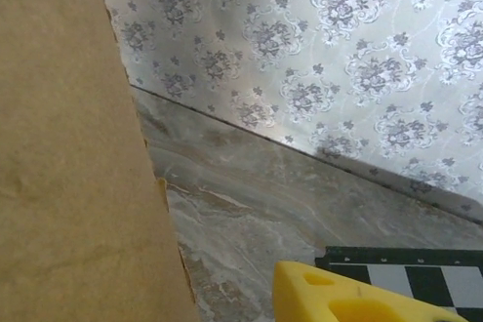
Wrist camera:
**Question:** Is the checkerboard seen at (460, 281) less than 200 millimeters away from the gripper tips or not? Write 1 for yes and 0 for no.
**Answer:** 0

